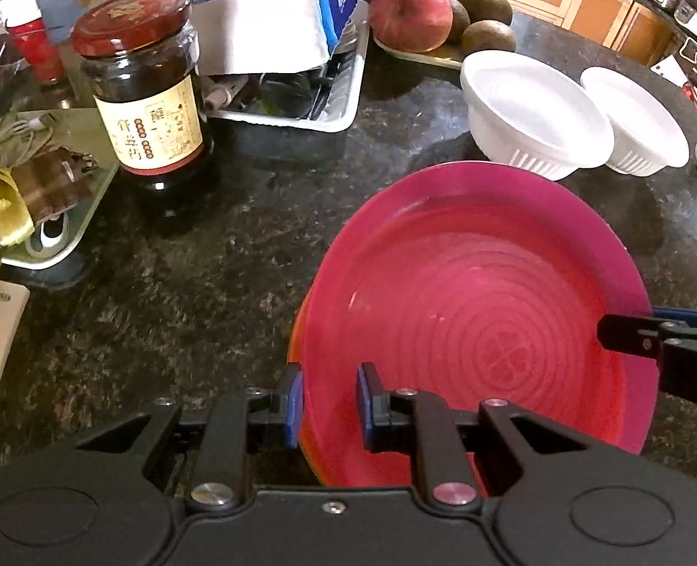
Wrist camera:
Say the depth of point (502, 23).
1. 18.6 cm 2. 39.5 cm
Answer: 2.
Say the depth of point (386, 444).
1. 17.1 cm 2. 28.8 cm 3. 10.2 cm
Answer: 3.
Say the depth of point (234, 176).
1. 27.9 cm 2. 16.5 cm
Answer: 1.
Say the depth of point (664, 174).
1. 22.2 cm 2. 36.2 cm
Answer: 2.
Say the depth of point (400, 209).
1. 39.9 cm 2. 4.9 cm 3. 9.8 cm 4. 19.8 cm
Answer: 4.
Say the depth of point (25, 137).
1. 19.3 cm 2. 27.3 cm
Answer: 2.
